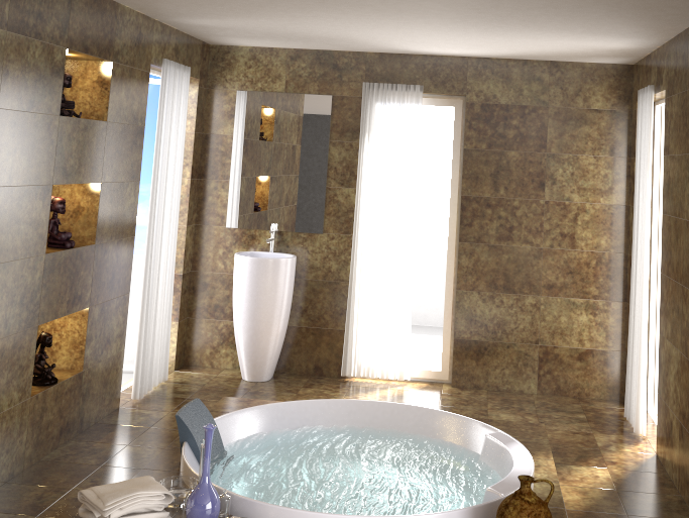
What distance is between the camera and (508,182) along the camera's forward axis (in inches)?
261

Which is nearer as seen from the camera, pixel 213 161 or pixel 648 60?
pixel 648 60

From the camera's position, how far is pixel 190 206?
22.6 ft

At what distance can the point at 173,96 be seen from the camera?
609 centimetres

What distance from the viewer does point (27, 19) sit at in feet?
13.7

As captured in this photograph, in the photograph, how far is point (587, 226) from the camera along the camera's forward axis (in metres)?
6.59

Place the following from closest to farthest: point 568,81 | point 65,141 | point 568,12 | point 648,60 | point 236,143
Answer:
point 568,12
point 65,141
point 648,60
point 568,81
point 236,143

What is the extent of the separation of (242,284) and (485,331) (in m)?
1.85

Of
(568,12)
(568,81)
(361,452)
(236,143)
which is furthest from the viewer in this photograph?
(236,143)

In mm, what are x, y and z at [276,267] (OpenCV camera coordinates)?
(-489, 44, 6568)

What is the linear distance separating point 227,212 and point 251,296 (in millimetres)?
786

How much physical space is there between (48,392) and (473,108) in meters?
3.52

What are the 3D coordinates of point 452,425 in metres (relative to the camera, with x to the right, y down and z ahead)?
(0.63, 0.94, 5.35)

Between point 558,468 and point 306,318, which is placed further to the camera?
point 306,318

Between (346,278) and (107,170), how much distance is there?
2.25 m

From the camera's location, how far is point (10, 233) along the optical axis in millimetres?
4343

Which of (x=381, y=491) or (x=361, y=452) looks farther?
(x=361, y=452)

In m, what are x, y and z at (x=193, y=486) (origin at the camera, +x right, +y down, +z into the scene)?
(-0.66, 0.98, 4.26)

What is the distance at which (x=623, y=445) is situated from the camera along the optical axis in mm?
5640

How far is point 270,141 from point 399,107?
1.06m

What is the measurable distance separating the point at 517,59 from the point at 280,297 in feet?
8.27

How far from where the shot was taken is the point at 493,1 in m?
4.28

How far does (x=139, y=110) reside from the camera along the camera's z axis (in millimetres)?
5664
